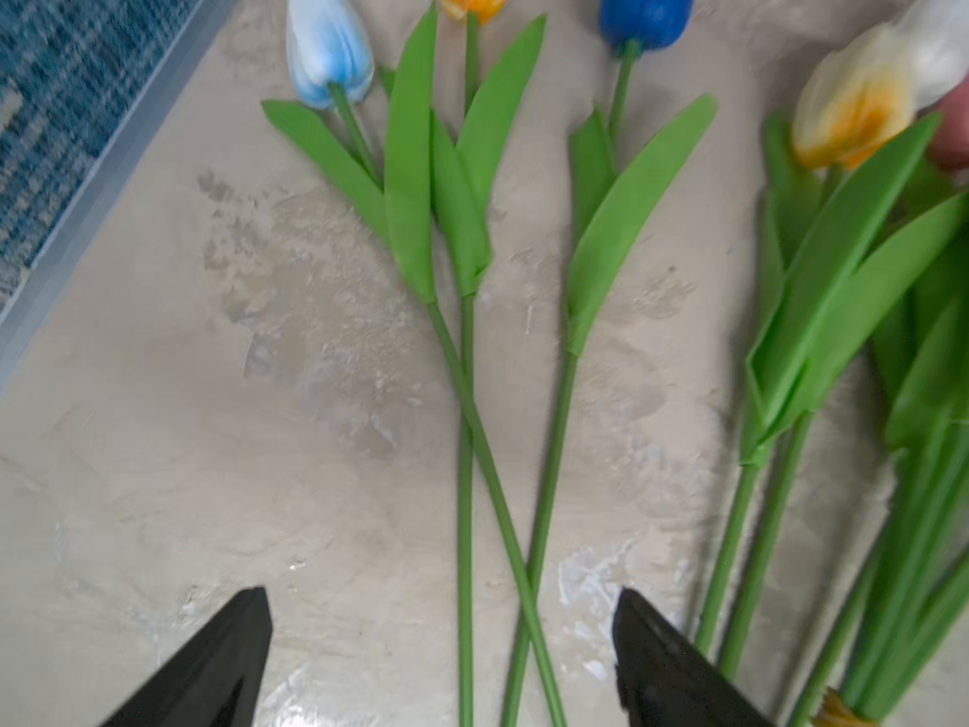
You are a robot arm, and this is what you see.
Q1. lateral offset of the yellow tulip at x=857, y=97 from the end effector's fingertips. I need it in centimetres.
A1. right by 15 centimeters

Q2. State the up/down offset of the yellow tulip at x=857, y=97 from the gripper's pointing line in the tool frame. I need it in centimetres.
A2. up by 10 centimeters

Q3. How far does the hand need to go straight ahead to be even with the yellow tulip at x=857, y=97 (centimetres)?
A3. 11 centimeters

